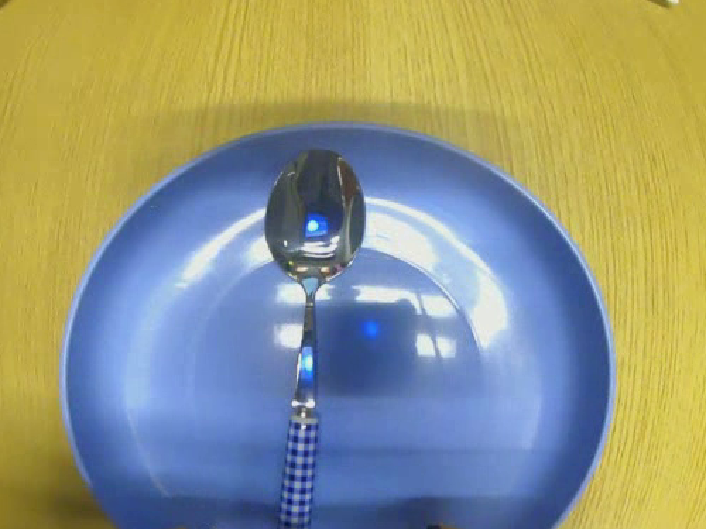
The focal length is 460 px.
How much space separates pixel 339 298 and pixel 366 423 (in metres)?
0.058

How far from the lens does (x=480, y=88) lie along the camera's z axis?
0.691ft

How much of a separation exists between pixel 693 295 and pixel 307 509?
225 mm

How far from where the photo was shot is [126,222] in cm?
15.0

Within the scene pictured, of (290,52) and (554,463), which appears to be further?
(290,52)

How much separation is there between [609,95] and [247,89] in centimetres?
19.1

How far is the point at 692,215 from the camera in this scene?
0.681 feet

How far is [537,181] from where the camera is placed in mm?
203

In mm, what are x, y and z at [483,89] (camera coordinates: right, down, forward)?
(65, -103, 211)

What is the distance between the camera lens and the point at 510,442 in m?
0.170

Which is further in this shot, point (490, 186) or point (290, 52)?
point (290, 52)

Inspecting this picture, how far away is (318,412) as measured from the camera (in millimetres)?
171

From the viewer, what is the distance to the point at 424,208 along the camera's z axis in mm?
187

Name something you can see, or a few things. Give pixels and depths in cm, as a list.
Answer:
- spoon (305,371): 16.6 cm
- blue plate (506,397): 17.6 cm
- round wooden worktop (420,47): 21.3 cm

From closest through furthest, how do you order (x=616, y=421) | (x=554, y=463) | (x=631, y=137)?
(x=554, y=463) → (x=616, y=421) → (x=631, y=137)

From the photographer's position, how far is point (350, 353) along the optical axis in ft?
0.580

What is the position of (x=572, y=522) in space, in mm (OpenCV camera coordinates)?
(111, 134, 172)
